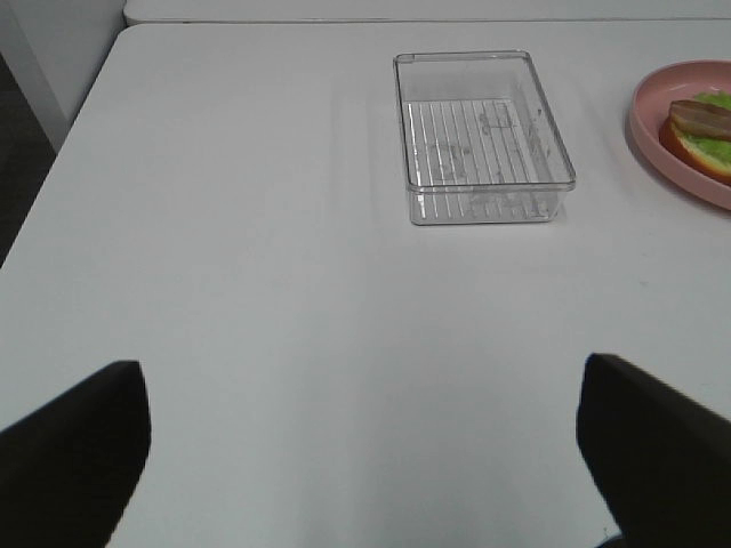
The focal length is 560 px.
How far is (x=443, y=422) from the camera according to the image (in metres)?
0.36

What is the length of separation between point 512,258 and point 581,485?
17.6 cm

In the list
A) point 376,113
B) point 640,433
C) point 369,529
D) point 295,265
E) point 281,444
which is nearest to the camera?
point 640,433

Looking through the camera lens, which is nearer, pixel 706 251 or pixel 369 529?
pixel 369 529

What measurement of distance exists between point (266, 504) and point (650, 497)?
278 millimetres

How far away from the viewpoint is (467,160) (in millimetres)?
528

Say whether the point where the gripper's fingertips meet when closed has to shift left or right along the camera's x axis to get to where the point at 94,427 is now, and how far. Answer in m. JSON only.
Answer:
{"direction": "left", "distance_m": 0.046}

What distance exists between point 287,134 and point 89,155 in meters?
0.18

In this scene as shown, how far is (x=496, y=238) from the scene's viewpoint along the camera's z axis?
0.47 m

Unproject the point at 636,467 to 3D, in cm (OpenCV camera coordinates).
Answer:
(4.8, 3.9, 10.0)

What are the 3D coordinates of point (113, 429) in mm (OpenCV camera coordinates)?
(-46, 33, 104)

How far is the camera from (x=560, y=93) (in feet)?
1.95

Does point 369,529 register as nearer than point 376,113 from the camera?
Yes

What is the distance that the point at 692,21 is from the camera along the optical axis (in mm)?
685

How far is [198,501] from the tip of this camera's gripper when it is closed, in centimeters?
25.9

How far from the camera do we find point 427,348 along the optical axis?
0.40m

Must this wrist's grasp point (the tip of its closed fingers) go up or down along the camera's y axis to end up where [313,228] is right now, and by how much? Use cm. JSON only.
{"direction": "up", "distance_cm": 4.9}

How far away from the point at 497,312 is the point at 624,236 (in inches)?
5.42

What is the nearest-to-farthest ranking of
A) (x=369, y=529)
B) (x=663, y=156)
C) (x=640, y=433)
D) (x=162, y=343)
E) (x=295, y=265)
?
(x=640, y=433)
(x=369, y=529)
(x=162, y=343)
(x=295, y=265)
(x=663, y=156)

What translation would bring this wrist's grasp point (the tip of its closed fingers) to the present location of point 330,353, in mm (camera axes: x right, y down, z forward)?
(-23, 41, 274)

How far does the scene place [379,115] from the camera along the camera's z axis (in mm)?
570

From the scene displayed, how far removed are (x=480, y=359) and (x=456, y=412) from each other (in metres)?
0.04

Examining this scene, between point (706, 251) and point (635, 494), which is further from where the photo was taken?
point (706, 251)

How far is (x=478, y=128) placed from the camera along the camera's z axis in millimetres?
558

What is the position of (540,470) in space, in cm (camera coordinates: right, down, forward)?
(10.7, 13.4, 34.4)

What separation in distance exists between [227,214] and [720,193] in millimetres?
408

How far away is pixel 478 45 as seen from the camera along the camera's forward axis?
2.144 feet
